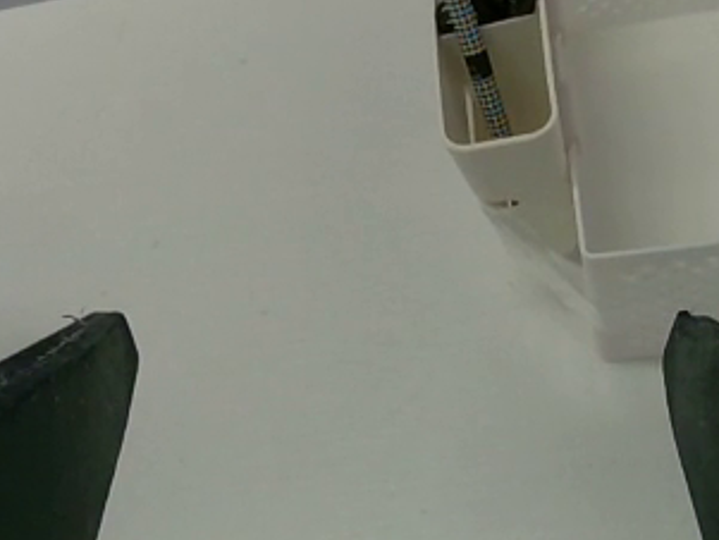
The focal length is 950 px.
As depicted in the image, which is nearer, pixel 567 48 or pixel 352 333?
pixel 352 333

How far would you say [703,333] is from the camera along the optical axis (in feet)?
0.427

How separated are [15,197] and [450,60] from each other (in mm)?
315

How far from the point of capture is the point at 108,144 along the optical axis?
0.574 m

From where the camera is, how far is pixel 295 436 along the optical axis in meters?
0.451

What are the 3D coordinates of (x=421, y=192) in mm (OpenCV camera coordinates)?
(33, -41, 496)

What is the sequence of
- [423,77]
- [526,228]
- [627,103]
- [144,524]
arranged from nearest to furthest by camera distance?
[526,228], [144,524], [627,103], [423,77]

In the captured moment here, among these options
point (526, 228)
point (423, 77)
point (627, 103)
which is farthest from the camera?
point (423, 77)

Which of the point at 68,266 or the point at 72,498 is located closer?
the point at 72,498

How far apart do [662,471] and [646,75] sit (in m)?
0.212

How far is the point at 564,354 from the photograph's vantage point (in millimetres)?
433

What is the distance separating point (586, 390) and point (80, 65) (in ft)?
1.283

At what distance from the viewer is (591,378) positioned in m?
0.425

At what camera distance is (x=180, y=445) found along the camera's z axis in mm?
465

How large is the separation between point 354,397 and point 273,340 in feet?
0.180

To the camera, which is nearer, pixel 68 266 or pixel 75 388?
pixel 75 388

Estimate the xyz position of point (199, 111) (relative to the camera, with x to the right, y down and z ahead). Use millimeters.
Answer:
(-96, -96, 567)

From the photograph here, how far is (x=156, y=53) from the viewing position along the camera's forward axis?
60.1 centimetres

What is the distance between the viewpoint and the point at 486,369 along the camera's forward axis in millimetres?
441

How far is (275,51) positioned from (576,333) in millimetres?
262

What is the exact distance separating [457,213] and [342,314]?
0.078 metres

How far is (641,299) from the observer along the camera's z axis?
370 millimetres

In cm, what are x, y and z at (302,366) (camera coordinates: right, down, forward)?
(-2.8, 4.7, 46.7)
